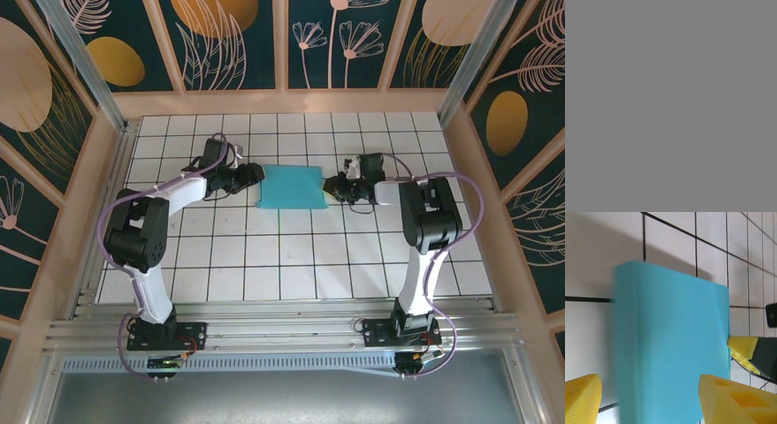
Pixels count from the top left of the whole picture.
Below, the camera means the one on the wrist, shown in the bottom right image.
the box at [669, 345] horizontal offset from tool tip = right 0.019 meters
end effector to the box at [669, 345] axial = 0.064 meters
